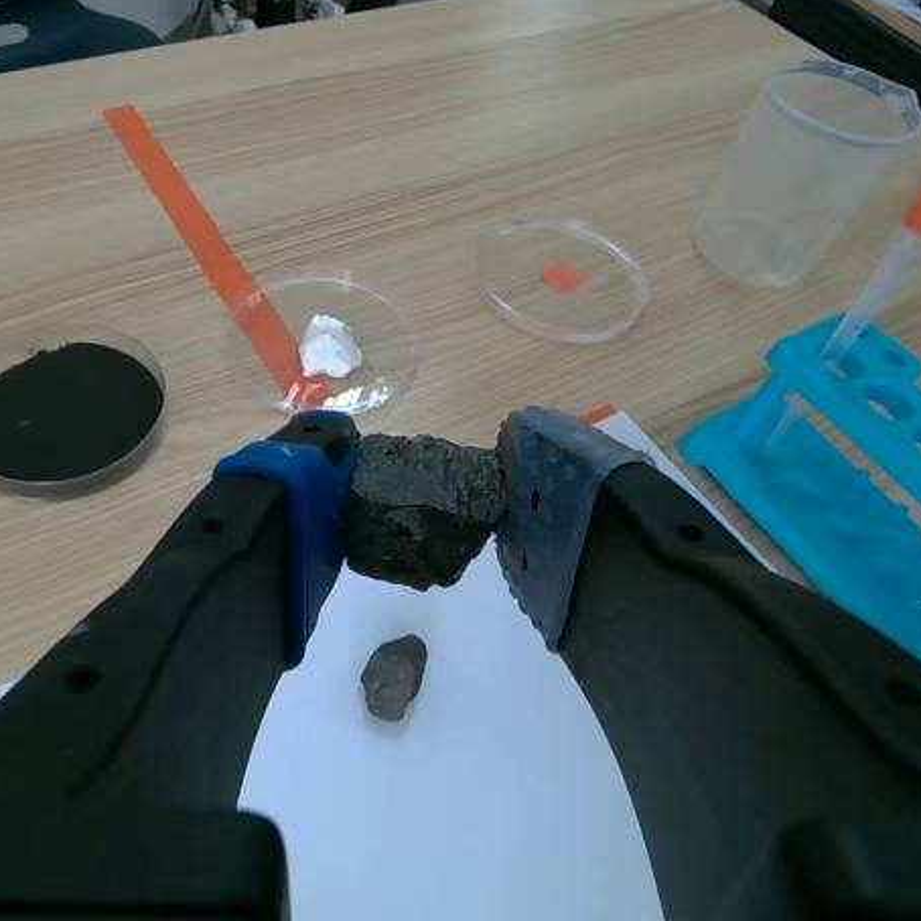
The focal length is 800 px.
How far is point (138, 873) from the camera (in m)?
0.05
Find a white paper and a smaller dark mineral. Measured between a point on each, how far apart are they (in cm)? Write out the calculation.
White paper: at (491, 782), depth ≈ 26.2 cm
Smaller dark mineral: at (394, 676), depth ≈ 26.2 cm
Difference in the image plane ≈ 4.8 cm
Depth difference = 26.2 - 26.2 = 0.0 cm
Total distance = sqrt(difference in the image plane^2 + depth difference^2) = sqrt(4.8^2 + 0.0^2) = 4.8 cm
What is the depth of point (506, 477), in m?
0.14
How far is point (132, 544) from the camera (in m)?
0.30
